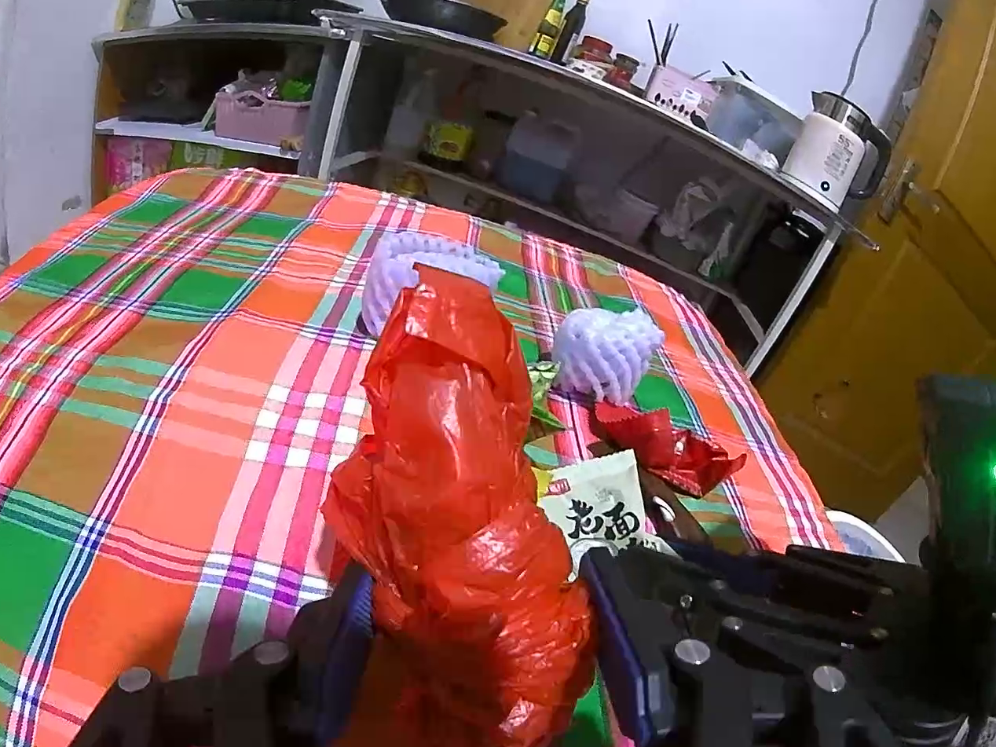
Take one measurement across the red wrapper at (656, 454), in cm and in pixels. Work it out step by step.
Physical size ~ 2.8 cm
Opposite edges: (647, 472), (673, 424)
Size in pixels = sqrt((673 - 647)**2 + (472 - 424)**2) = 55 px
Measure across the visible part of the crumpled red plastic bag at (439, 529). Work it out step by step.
Physical size ~ 4.2 cm
Opposite edges: (351, 553), (535, 504)
Size in pixels = sqrt((535 - 351)**2 + (553 - 504)**2) = 190 px
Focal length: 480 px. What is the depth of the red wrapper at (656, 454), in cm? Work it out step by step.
Depth = focal length * physical size / size in pixels = 480 * 2.8 / 55 = 24.4 cm
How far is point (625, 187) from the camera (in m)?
1.09
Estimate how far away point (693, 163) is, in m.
0.97
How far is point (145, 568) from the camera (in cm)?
12.5
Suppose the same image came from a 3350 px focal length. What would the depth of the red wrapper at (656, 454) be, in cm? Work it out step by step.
Depth = focal length * physical size / size in pixels = 3350 * 2.8 / 55 = 170.5 cm
